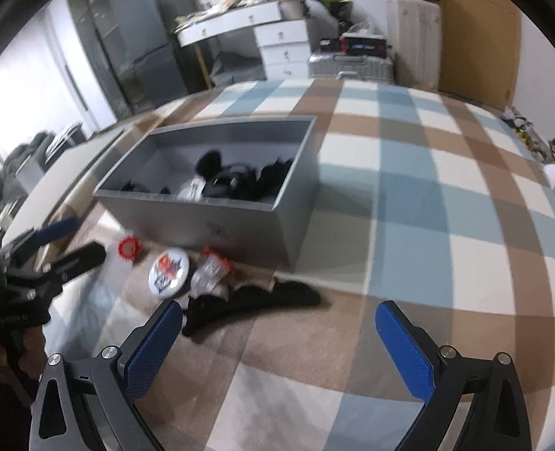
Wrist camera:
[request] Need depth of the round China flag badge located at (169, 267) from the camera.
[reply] The distance between the lens and the round China flag badge located at (169, 267) is 16.6 centimeters.
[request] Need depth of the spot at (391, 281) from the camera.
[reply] The distance between the lens and the spot at (391, 281) is 13.6 centimeters.
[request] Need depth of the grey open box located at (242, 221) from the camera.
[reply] The distance between the lens and the grey open box located at (242, 221) is 12.2 centimeters.
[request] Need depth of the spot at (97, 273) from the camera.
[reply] The distance between the lens and the spot at (97, 273) is 18.5 centimeters.
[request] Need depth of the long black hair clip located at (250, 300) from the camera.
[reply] The distance between the lens and the long black hair clip located at (250, 300) is 13.6 centimeters.
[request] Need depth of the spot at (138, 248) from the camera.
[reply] The distance between the lens and the spot at (138, 248) is 18.9 centimeters.
